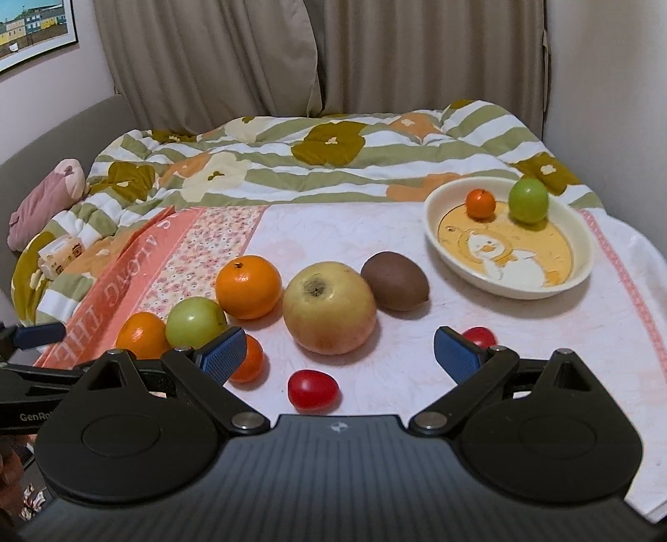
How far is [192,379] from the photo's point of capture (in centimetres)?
7.2

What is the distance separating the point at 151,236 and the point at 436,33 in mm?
1292

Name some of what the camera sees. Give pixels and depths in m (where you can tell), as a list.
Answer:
- yellow apple (329, 309): 0.213 m
- small green fruit (528, 201): 0.300 m
- red tomato (313, 390): 0.197 m
- cream bowl (438, 221)

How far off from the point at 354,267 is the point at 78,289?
740 mm

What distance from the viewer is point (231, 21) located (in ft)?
3.314

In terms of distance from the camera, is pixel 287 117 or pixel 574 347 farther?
pixel 287 117

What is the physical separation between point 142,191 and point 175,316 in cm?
95.3

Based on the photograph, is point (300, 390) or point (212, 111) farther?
point (212, 111)

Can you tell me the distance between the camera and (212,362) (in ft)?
0.315

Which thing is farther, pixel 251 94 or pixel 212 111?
pixel 212 111

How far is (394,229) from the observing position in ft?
1.156

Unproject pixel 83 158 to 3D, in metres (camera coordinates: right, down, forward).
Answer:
(-1.095, -0.437, 0.952)

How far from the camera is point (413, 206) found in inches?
15.21

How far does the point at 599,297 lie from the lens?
0.774 feet

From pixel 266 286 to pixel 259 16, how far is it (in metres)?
1.232

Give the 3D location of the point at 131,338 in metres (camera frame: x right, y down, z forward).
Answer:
(-0.175, 0.067, 0.216)

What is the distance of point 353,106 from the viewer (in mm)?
1275

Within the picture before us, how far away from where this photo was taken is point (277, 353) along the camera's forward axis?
0.811ft
